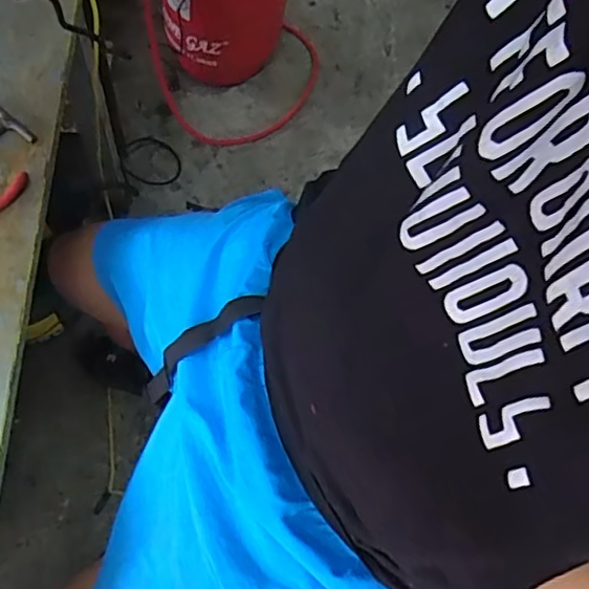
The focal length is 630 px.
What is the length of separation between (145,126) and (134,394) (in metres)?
0.676

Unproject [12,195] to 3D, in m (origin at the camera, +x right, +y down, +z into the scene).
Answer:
(-0.297, -0.104, 0.614)

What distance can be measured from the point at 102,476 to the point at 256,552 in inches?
34.79

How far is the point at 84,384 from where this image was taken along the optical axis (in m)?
1.277

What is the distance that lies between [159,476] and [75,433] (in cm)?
77.5

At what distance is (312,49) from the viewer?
5.593 feet

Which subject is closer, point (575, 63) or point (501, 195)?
point (575, 63)

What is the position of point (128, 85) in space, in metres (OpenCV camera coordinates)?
(-0.426, -0.537, 1.521)

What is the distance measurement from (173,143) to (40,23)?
0.892m

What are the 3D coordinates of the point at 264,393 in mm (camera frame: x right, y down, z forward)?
(-25, 74, 489)

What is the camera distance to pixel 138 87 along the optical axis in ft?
5.034

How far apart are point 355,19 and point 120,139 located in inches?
30.91

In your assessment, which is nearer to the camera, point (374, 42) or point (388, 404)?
point (388, 404)

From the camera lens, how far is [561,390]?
0.274 metres

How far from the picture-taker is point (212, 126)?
1573mm

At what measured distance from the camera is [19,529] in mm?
1192

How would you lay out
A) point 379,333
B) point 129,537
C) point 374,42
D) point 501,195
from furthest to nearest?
point 374,42 → point 129,537 → point 379,333 → point 501,195

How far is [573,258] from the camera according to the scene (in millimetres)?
257

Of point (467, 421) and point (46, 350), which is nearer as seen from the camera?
point (467, 421)

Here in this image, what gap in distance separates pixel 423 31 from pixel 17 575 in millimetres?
1657

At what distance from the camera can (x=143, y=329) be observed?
636mm

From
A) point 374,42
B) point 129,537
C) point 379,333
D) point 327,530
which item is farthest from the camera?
point 374,42

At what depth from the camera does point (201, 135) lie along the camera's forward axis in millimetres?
1556
